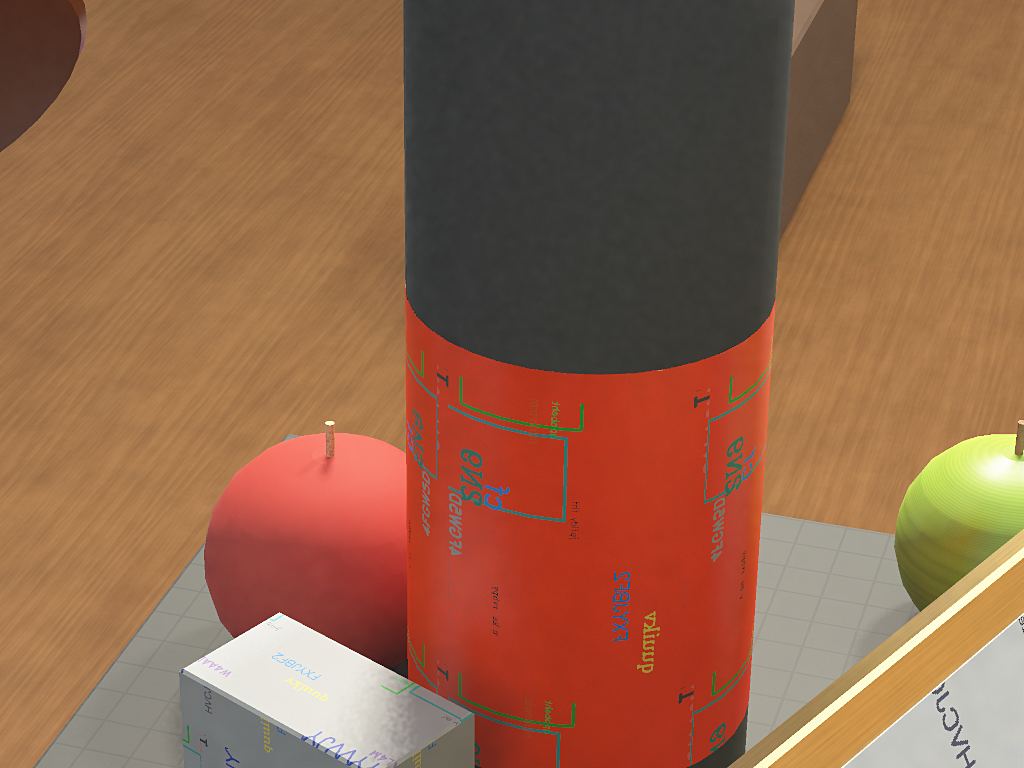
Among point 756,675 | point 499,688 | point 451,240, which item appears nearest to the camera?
point 451,240

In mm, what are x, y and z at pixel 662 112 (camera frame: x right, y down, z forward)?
(32, -58, 578)

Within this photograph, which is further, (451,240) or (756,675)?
(756,675)

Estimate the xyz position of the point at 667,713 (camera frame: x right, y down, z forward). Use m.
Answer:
(0.038, 0.080, 0.657)

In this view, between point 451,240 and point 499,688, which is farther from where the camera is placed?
point 499,688

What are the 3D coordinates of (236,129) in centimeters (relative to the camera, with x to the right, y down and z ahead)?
(-30.3, -28.0, 298.1)

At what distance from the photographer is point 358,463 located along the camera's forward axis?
0.746m

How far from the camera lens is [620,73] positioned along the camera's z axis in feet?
1.876

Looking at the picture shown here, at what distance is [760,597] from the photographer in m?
0.809

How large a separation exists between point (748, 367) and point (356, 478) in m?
0.152

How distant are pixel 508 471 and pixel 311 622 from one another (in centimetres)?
12.9

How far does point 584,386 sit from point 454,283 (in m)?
0.037

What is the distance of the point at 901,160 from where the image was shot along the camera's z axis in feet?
9.612

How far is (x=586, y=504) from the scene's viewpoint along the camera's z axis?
24.52 inches

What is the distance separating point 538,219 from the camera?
1.936 feet

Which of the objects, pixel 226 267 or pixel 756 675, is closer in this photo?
pixel 756 675

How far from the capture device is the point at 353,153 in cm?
292.8

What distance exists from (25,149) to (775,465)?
3.279 feet

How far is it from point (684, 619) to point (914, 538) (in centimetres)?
14.3

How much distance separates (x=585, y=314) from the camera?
0.599 meters

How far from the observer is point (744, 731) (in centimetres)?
69.4

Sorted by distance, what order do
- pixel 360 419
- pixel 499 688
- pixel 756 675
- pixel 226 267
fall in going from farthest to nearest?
pixel 226 267, pixel 360 419, pixel 756 675, pixel 499 688

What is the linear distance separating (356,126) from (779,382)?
0.712 metres
